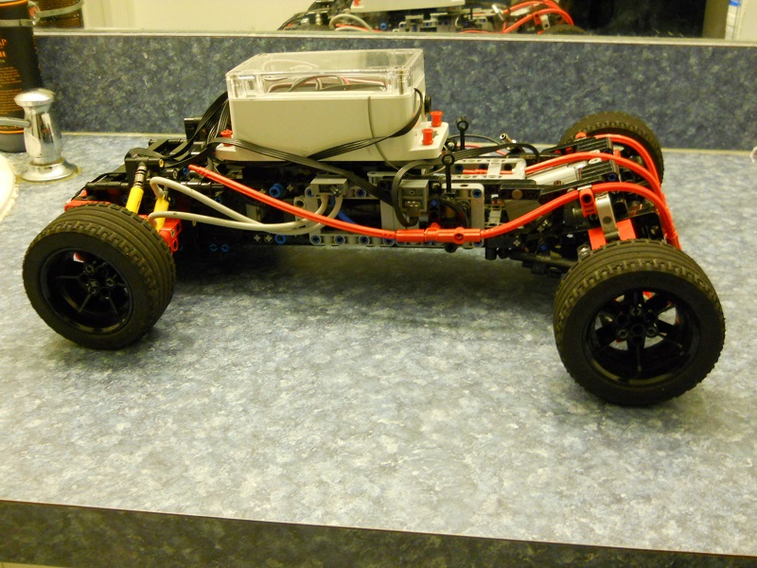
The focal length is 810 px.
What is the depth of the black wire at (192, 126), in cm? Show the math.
Endpoints: (125, 163), (227, 100)
True size: about 8.1 cm
Size in pixels = sqrt((227 - 125)^2 + (163 - 100)^2) = 120 px
Distance = focal length * true size / size in pixels = 810 * 8.1 / 120 = 54.7 cm
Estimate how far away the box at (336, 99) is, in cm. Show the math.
Endpoints: (230, 124), (448, 126)
True size: about 14.1 cm
Size in pixels = sqrt((448 - 230)^2 + (126 - 124)^2) = 218 px
Distance = focal length * true size / size in pixels = 810 * 14.1 / 218 = 52.4 cm
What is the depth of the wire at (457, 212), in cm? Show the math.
Endpoints: (439, 198), (468, 227)
True size: about 2.6 cm
Size in pixels = sqrt((468 - 439)^2 + (227 - 198)^2) = 41 px
Distance = focal length * true size / size in pixels = 810 * 2.6 / 41 = 51.4 cm
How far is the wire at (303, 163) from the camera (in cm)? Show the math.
Endpoints: (231, 141), (392, 201)
True size: about 10.9 cm
Size in pixels = sqrt((392 - 231)^2 + (201 - 141)^2) = 172 px
Distance = focal length * true size / size in pixels = 810 * 10.9 / 172 = 51.3 cm
